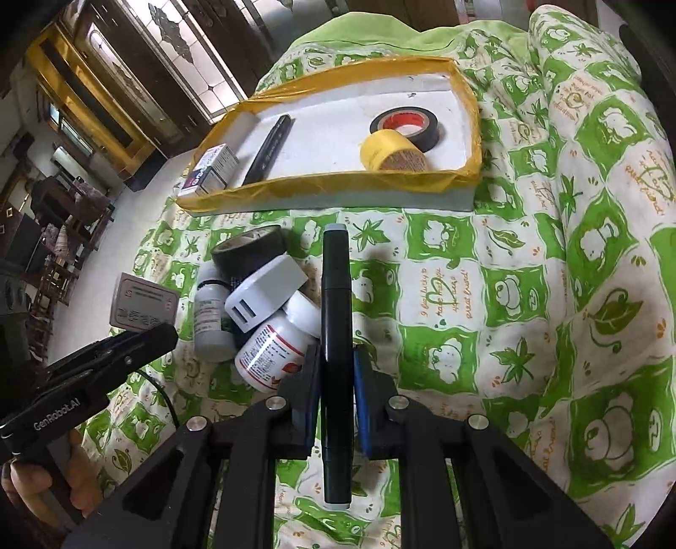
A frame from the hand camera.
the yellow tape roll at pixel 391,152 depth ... 146 millimetres
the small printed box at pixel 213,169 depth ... 243 millimetres
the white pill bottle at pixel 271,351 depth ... 137 millimetres
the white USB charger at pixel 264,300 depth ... 140 millimetres
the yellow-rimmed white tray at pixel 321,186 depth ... 169 millimetres
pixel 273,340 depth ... 139 millimetres
